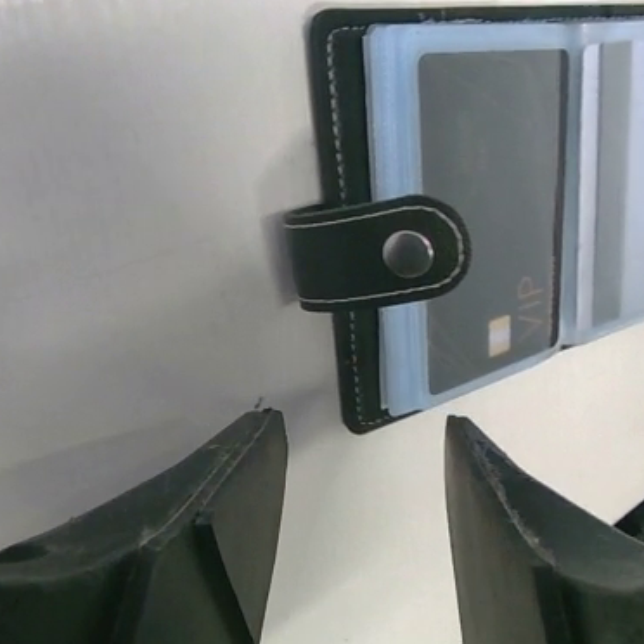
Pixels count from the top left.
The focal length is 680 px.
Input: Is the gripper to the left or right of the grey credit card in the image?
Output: left
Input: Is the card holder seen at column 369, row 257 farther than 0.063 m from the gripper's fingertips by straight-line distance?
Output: nope
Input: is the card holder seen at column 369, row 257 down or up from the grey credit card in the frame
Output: down
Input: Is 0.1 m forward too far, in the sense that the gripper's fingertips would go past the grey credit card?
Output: yep
